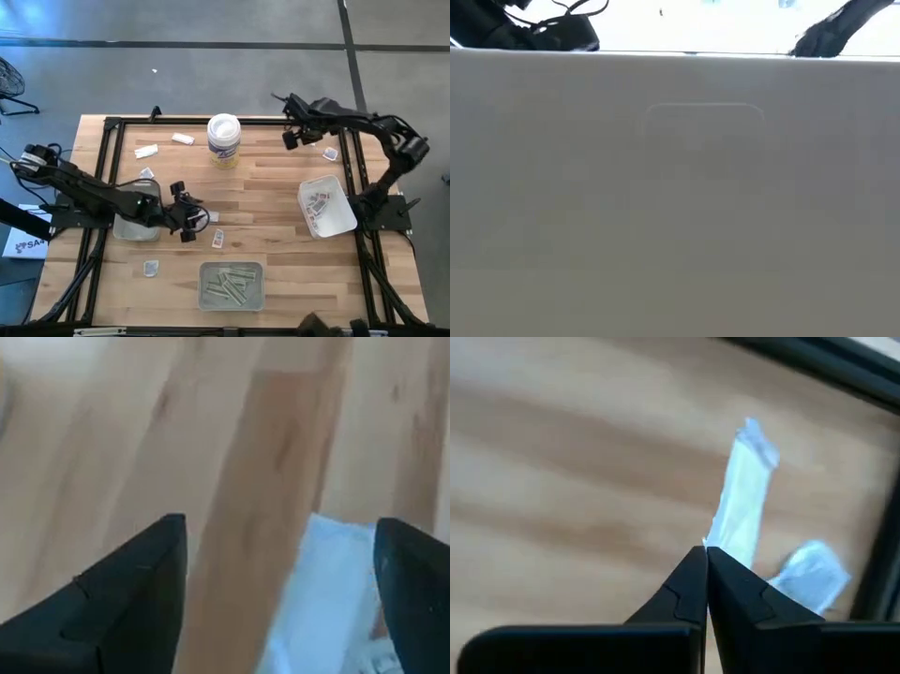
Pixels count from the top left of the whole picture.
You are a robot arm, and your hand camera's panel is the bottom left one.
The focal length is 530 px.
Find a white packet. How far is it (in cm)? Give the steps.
Pixel: (307, 630)
Edge pixels: (274, 624), (359, 653)
Apparent size = √((359 - 274)² + (653 - 624)²) = 90 px
Actual size ≈ 3.1 cm
Distance = focal length · actual size / apparent size = 530 · 3.1 / 90 = 18.3 cm
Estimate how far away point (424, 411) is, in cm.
22.2
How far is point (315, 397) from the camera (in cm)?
23.8
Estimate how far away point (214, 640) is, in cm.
19.3
